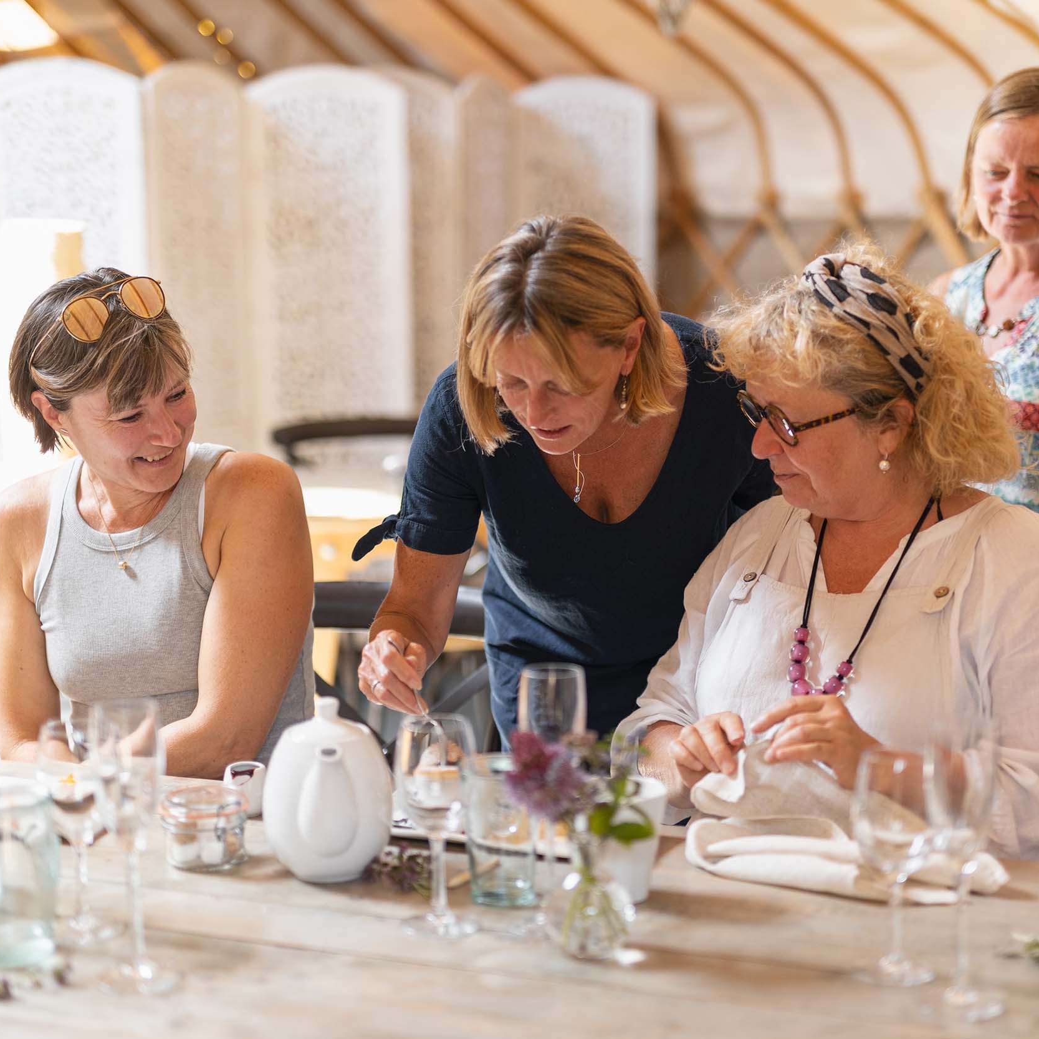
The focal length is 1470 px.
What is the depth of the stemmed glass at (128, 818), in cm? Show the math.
Opposite edges: (122, 699), (141, 993)
Actual size: about 20.4 cm
Size in the image = sqrt((141 - 122)^2 + (993 - 699)^2) = 295 px
Depth = focal length * actual size / size in the image = 1470 * 20.4 / 295 = 101.7 cm
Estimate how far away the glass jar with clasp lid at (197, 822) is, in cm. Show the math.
Opposite edges: (159, 817), (246, 817)
Actual size: about 7.1 cm
Size in the image = 246 - 159 = 87 px
Depth = focal length * actual size / size in the image = 1470 * 7.1 / 87 = 120.0 cm
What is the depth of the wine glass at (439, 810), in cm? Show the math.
Opposite edges: (436, 714), (438, 936)
Actual size: about 16.9 cm
Size in the image = sqrt((438 - 436)^2 + (936 - 714)^2) = 222 px
Depth = focal length * actual size / size in the image = 1470 * 16.9 / 222 = 111.9 cm
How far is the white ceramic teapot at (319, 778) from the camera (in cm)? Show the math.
Opposite edges: (327, 697), (327, 882)
Actual size: about 14.7 cm
Size in the image = 882 - 697 = 185 px
Depth = focal length * actual size / size in the image = 1470 * 14.7 / 185 = 116.8 cm
